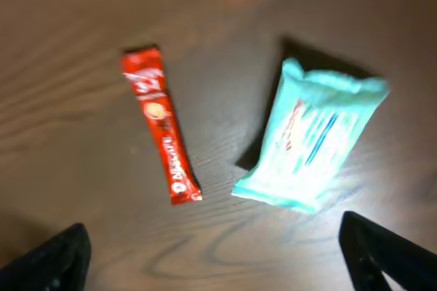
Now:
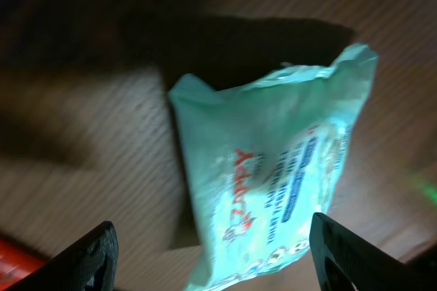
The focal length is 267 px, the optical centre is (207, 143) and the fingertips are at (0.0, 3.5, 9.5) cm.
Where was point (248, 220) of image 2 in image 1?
[288, 146]
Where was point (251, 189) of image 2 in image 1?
[297, 124]
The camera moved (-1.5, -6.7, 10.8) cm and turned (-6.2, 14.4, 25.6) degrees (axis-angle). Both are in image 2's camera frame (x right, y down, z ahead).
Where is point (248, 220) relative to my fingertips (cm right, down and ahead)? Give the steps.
In image 1: (288, 146)
Lens distortion: small
Corrected for the turn = (288, 146) rotated by (6.2, -14.4, -25.6) degrees = (208, 98)
Parallax in y = 98 − 220 = -122 px
Pixels from centre = 98 − 143 = -45 px
Depth = (focal length × move down − pixels from centre × move ahead) / parallax = (267 × (-6.7) − (-45) × 10.8) / (-122) = (-1788.9 − (-486)) / (-122) = -1302.9 / (-122) = 10.7 cm
Right of the camera = (x − centre x) × depth / focal length = (248 − 207) × 10.7 / 267 = 1.6 cm
Down from the camera = (y − centre y) × depth / focal length = (220 − 143) × 10.7 / 267 = 3.1 cm
From the fingertips = (right, down, depth) − fingertips = (1.6, 3.1, 10.7) − (0.0, 3.5, 9.5) = (1.6, -0.4, 1.2) cm
Between the fingers? maybe
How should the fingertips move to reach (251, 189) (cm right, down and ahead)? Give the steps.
In image 1: (297, 124)
Lens distortion: small
Corrected for the turn = (297, 124) rotated by (6.2, -14.4, -25.6) degrees = (207, 75)
Parallax in y = 75 − 189 = -114 px
Pixels from centre = 75 − 143 = -68 px
Depth = (focal length × move down − pixels from centre × move ahead) / parallax = (267 × (-6.7) − (-68) × 10.8) / (-114) = (-1788.9 − (-734.4)) / (-114) = -1054.5 / (-114) = 9.2 cm
Right of the camera = (x − centre x) × depth / focal length = (251 − 207) × 9.2 / 267 = 1.5 cm
Down from the camera = (y − centre y) × depth / focal length = (189 − 143) × 9.2 / 267 = 1.6 cm
From the fingertips = (right, down, depth) − fingertips = (1.5, 1.6, 9.2) − (0.0, 3.5, 9.5) = (1.5, -1.9, -0.3) cm
Between the fingers? no
